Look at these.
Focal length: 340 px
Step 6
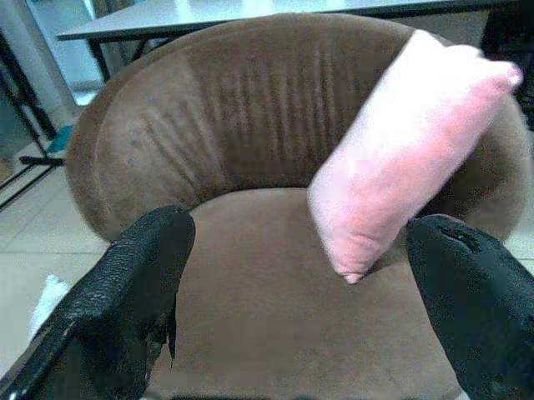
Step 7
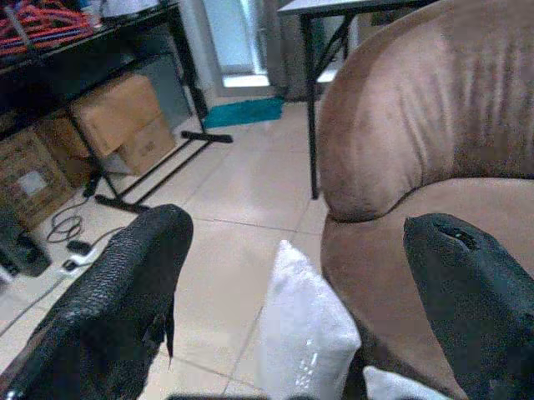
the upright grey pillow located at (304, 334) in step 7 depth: 56.9 centimetres
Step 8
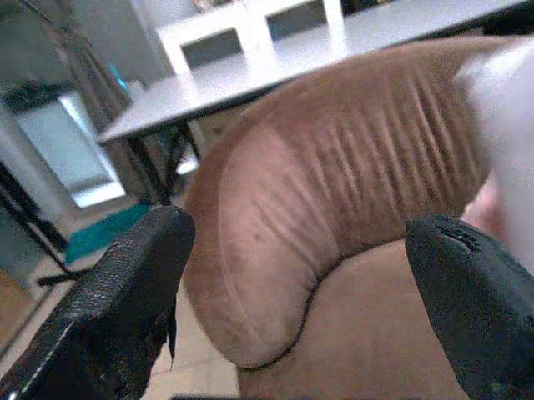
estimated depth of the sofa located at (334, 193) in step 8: 68.6 centimetres
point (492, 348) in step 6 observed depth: 6.6 centimetres
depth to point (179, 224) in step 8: 9.5 centimetres
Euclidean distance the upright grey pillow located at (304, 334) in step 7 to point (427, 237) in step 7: 52.9 centimetres
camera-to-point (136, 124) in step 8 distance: 85.8 centimetres
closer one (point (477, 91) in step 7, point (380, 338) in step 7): point (380, 338) in step 7
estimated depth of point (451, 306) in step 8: 7.6 centimetres
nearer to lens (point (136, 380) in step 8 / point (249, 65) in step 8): point (136, 380) in step 8
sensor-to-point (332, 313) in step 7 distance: 57.1 centimetres
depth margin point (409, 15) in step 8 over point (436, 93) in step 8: 33.5 centimetres
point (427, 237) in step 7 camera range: 8.8 centimetres
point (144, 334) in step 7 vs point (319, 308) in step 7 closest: point (144, 334) in step 7
